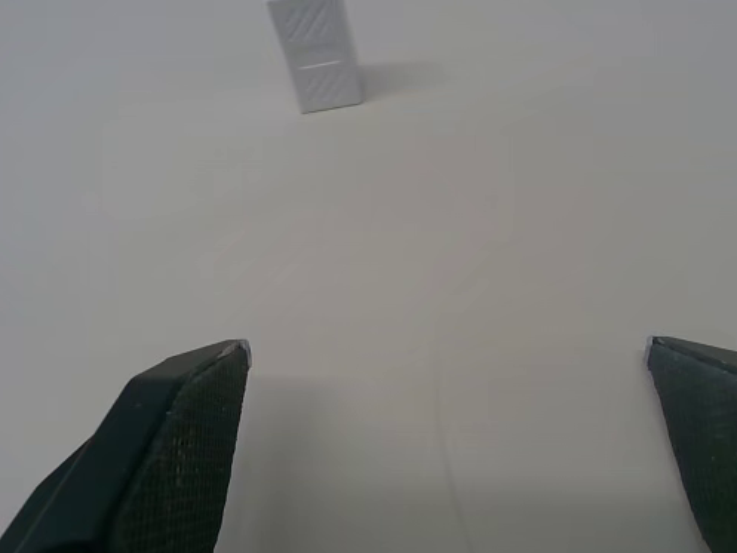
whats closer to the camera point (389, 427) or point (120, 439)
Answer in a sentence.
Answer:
From the camera's viewpoint, the closer of point (389, 427) and point (120, 439) is point (120, 439).
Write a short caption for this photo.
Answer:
Small grey ridged block on a white surface
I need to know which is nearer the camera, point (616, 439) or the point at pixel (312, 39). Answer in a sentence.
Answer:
Looking at point (616, 439) and the point at pixel (312, 39), the camera sits closer to point (616, 439).
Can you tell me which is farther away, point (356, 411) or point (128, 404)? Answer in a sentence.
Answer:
Looking at point (356, 411) and point (128, 404), the one further back is point (356, 411).
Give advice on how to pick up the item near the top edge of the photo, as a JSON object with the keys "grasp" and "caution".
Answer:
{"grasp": "Move forward until it is between the fingers, then close on its two long sides", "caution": "Part of it may be out of view, so bring it fully into view first"}
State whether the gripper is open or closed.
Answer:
Open
